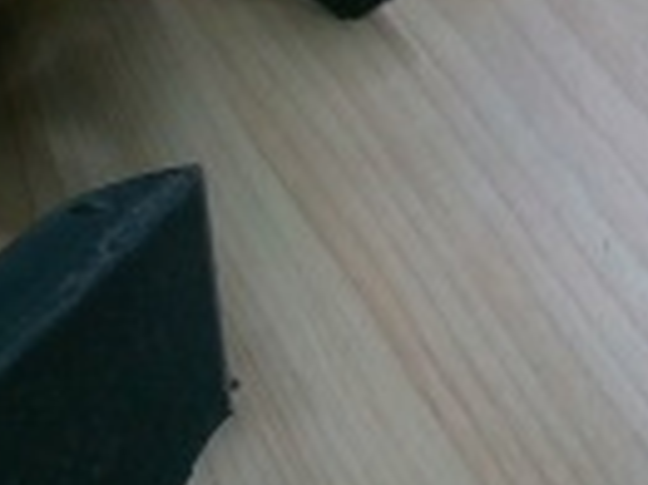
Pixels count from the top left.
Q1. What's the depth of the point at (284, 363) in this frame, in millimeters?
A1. 237 millimeters

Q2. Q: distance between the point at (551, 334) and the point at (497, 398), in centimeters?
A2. 1.7 centimeters

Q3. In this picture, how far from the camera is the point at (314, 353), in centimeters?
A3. 23.6 centimeters

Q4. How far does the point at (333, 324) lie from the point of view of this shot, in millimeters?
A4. 237 millimeters

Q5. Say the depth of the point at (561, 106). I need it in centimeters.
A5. 23.9 centimeters

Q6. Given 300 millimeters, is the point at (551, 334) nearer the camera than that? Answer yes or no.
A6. yes

